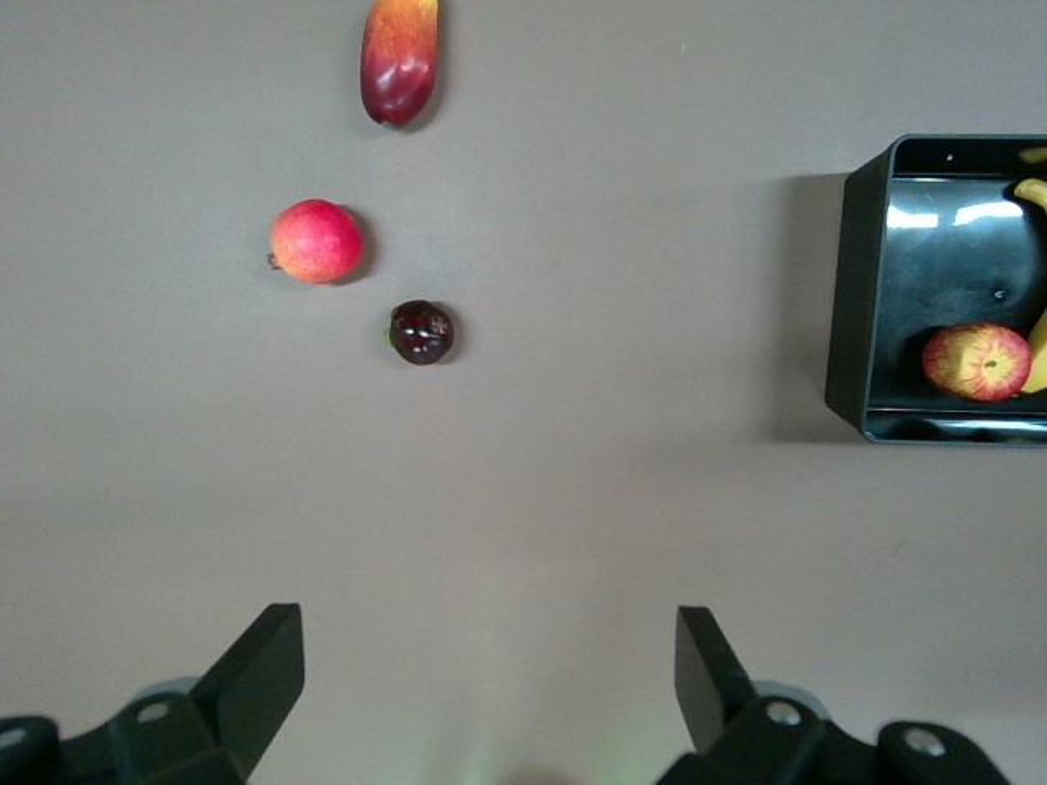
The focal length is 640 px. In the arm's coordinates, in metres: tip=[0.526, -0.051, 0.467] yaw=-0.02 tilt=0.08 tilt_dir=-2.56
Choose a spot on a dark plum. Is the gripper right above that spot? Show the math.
Dark plum: at (419, 326)
Spot straight below the gripper: (550, 398)
Gap right in the image ~ -0.117 m
Gap up in the image ~ 0.075 m
Image right, in the arm's axes = (cos(yaw), sin(yaw)) = (cos(-0.02), sin(-0.02)) = (1.000, -0.020)
Image up, in the arm's axes = (-sin(yaw), cos(yaw)) = (0.020, 1.000)
Move = gap right * image right + gap up * image up = -0.117 * (1.000, -0.020) + 0.075 * (0.020, 1.000) = (-0.116, 0.077) m
Target = tip + move = (0.526, -0.051) + (-0.116, 0.077) = (0.410, 0.026) m
Distance to move = sqrt((-0.116)**2 + 0.077**2) = 0.139 m
Lined up (within 0.02 m)? 0.139 >= 0.02, so no
